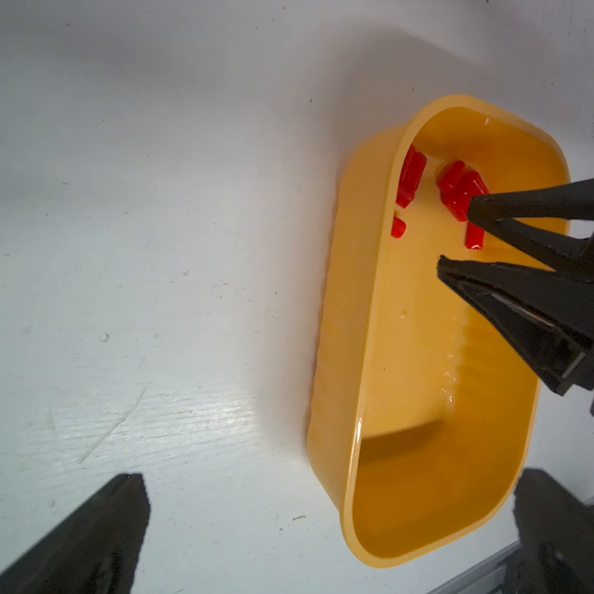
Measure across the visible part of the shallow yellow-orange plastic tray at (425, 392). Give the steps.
Actual span ~ 25.0 cm
Edge pixels: (400, 563), (465, 96)
Apparent span = sqrt((465 - 400)**2 + (563 - 96)**2) = 472 px
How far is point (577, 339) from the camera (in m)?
0.153
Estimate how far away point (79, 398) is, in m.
0.181
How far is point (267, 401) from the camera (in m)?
0.234
